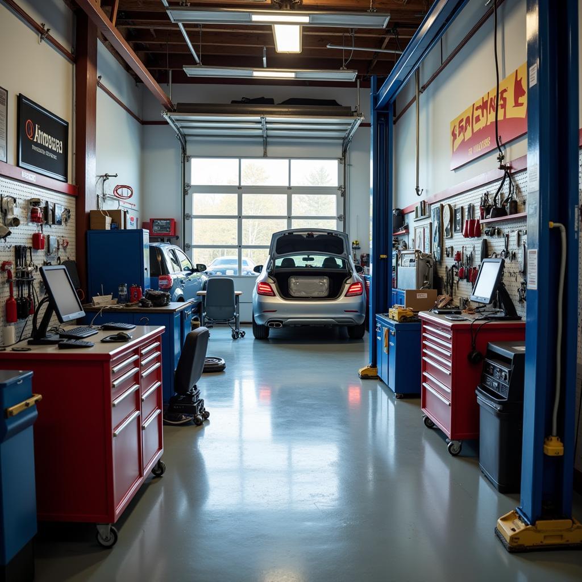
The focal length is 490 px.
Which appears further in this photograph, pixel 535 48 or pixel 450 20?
pixel 450 20

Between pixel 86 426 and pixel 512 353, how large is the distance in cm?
222

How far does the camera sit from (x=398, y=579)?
1889 mm

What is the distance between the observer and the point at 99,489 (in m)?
2.13

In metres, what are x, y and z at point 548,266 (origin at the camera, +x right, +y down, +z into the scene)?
(1.14, -0.11, 2.14)

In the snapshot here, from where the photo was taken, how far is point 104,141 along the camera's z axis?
740cm

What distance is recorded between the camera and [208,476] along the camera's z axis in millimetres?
2852

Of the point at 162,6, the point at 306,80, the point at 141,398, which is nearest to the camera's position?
the point at 141,398

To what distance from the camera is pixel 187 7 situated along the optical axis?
504cm

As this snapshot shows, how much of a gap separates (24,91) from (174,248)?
3.09 meters

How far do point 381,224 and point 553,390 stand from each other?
336cm

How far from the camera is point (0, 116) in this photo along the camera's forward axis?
384 cm

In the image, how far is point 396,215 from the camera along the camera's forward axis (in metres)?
8.00

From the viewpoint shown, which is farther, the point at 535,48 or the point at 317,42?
the point at 317,42

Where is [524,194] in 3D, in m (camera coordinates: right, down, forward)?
(1.82, -0.75, 3.77)

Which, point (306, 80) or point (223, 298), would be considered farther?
point (306, 80)

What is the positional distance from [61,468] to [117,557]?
1.50 feet

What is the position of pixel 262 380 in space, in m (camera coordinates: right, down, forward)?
(-0.29, 0.94, 5.09)

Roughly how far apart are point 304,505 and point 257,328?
503 centimetres

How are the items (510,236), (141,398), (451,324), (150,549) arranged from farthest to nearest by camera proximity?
(510,236), (451,324), (141,398), (150,549)

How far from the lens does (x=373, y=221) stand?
17.3ft

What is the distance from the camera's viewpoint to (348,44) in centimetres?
819

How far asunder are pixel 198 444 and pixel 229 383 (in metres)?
1.62
